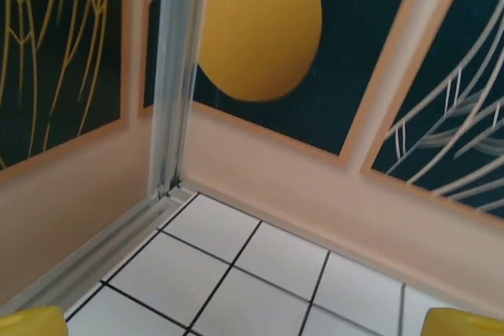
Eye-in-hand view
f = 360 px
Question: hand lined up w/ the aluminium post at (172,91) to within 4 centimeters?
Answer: no

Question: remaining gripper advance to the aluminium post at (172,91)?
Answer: About 16.2 inches.

